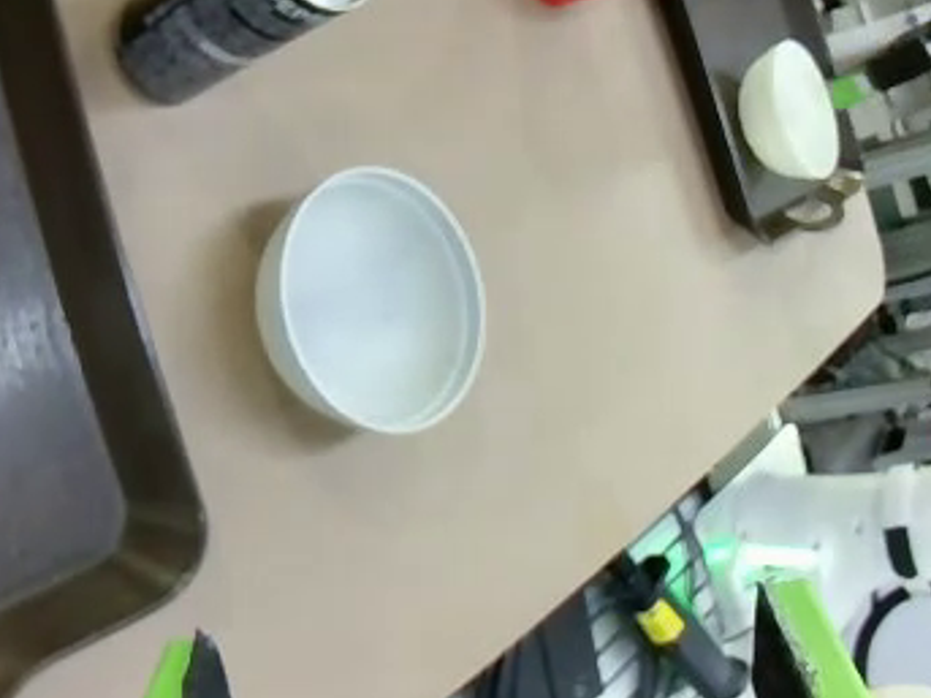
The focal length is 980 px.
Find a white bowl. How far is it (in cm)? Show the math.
Location: (367, 286)
Opposite edges: (371, 169), (371, 430)
Apparent size = 430 - 169 = 261 px
Actual size ≈ 11.9 cm
Depth = focal length * actual size / apparent size = 980 * 11.9 / 261 = 44.7 cm
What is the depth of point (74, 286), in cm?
37.0
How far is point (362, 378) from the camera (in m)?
0.443
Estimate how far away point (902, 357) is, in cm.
229.2
